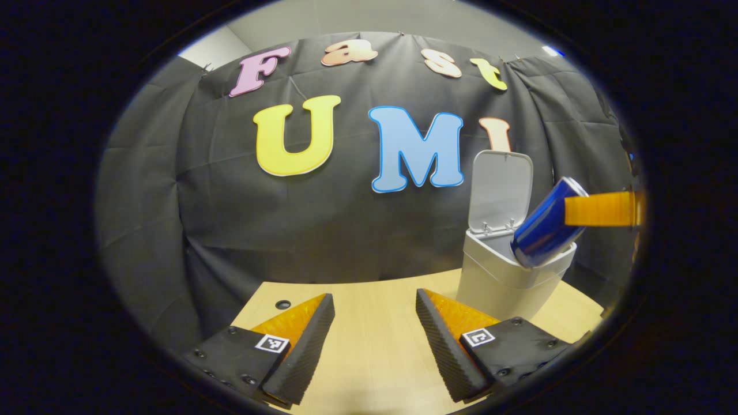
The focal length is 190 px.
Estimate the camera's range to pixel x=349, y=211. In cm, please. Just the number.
58.9

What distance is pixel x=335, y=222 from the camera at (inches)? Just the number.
23.3

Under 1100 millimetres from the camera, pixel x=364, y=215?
yes

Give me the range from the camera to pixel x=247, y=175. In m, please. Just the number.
0.539

